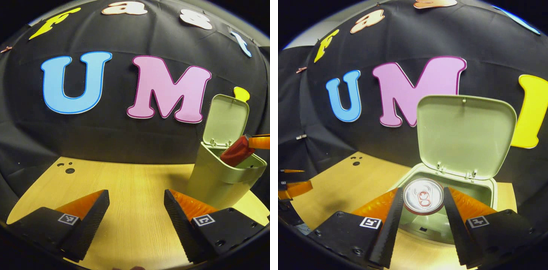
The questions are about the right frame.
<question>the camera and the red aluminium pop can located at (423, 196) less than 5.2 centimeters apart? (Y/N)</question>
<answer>N.</answer>
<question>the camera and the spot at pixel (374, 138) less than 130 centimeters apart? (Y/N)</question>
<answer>Y.</answer>
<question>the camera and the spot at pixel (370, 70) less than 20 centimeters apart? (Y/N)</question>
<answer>N.</answer>
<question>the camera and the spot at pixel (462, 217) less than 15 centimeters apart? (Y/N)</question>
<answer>Y.</answer>
